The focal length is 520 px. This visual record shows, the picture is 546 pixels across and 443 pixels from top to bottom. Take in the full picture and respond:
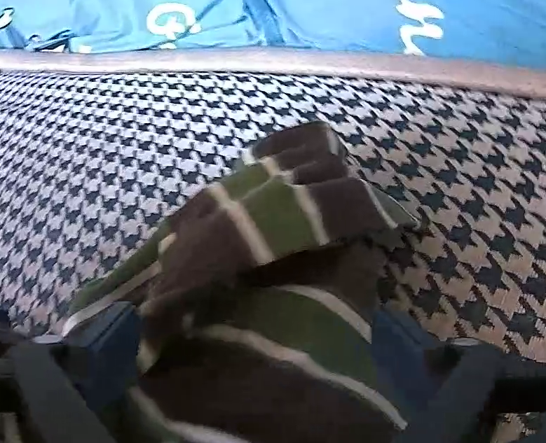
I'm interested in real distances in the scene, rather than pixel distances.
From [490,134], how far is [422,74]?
0.307 feet

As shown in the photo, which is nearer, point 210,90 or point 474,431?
point 474,431

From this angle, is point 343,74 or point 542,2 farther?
point 343,74

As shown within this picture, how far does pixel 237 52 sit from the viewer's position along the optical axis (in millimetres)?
492

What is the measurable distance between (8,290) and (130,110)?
22.4 centimetres

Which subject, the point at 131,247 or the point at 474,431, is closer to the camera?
the point at 474,431

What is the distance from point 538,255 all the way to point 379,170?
11.8 cm

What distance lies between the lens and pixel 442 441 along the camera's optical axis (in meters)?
0.063

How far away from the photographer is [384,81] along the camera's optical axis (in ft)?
1.332

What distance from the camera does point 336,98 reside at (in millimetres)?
401

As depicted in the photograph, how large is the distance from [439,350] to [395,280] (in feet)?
0.554

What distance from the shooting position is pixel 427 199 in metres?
0.292

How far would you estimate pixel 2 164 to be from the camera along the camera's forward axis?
0.494 m

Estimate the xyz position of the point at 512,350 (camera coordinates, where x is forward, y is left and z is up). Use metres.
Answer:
(0.211, -0.107, -0.058)

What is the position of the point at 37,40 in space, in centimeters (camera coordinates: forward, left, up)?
(70.2, 35.7, 27.2)

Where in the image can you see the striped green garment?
[270,266]

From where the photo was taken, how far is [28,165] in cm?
47.2

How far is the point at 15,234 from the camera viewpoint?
0.390 m
